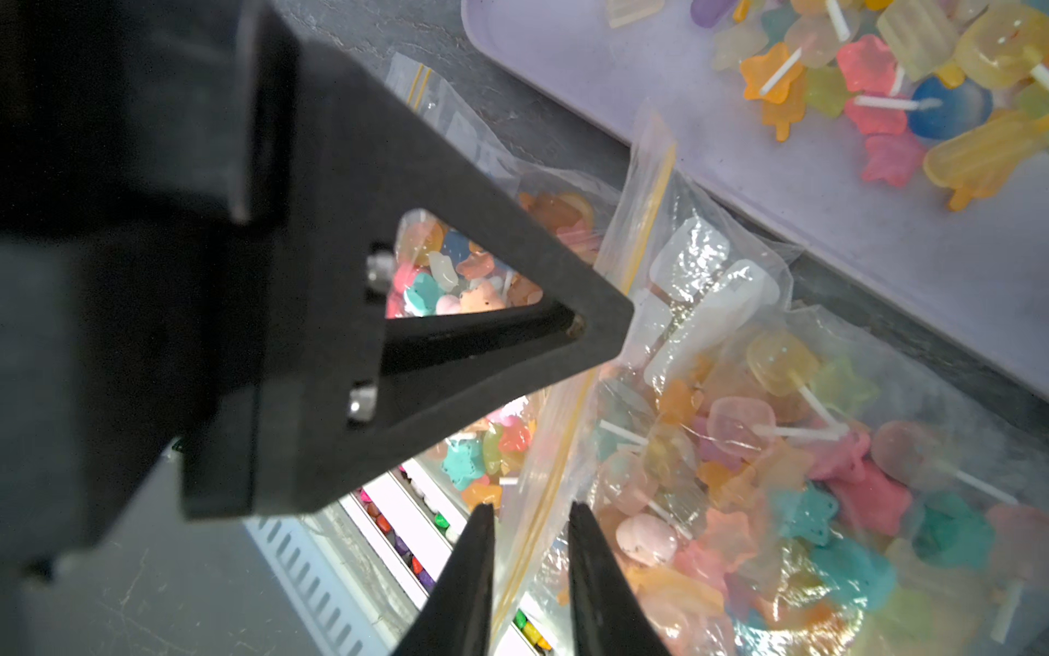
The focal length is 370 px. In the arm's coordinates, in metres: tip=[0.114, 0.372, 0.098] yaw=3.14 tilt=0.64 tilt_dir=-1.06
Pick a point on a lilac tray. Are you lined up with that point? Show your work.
Lilac tray: at (959, 267)
Going straight down, the gripper lands at: (577, 465)
Error right in the picture ≈ 0.138 m
Error up in the picture ≈ 0.073 m
Picture right, in the arm's axes = (cos(yaw), sin(yaw)) = (cos(3.14), sin(3.14)) = (-1.000, 0.002)
Picture up, in the arm's axes = (-sin(yaw), cos(yaw)) = (-0.002, -1.000)
Move = error right * picture right + error up * picture up = 0.138 * (-1.000, 0.002) + 0.073 * (-0.002, -1.000) = (-0.138, -0.073) m
New position = tip + move = (0.114, 0.372) + (-0.138, -0.073) = (-0.024, 0.299) m
Distance to move = sqrt((-0.138)^2 + (-0.073)^2) = 0.156 m
Lined up (within 0.02 m)? 0.156 >= 0.02, so no
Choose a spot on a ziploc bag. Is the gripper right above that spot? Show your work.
Ziploc bag: at (701, 274)
Going straight down, the gripper lands at: (577, 465)
Error right in the picture ≈ 0.048 m
Error up in the picture ≈ 0.071 m
Picture right, in the arm's axes = (cos(yaw), sin(yaw)) = (cos(3.14), sin(3.14)) = (-1.000, 0.002)
Picture up, in the arm's axes = (-sin(yaw), cos(yaw)) = (-0.002, -1.000)
Move = error right * picture right + error up * picture up = 0.048 * (-1.000, 0.002) + 0.071 * (-0.002, -1.000) = (-0.048, -0.071) m
New position = tip + move = (0.114, 0.372) + (-0.048, -0.071) = (0.066, 0.301) m
Distance to move = sqrt((-0.048)^2 + (-0.071)^2) = 0.086 m
Lined up (within 0.02 m)? 0.086 >= 0.02, so no
